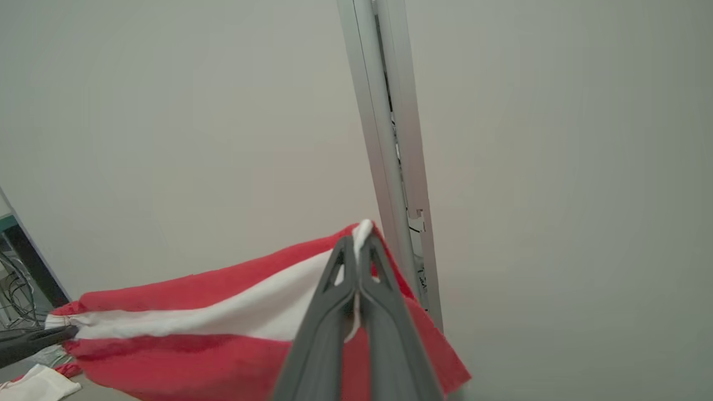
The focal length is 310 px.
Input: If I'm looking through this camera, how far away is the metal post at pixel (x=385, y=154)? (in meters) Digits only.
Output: 0.392
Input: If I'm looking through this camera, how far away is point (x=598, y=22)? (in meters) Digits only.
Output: 0.281
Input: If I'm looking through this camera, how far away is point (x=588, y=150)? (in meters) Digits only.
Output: 0.318
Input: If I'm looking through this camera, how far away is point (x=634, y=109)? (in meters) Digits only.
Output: 0.292
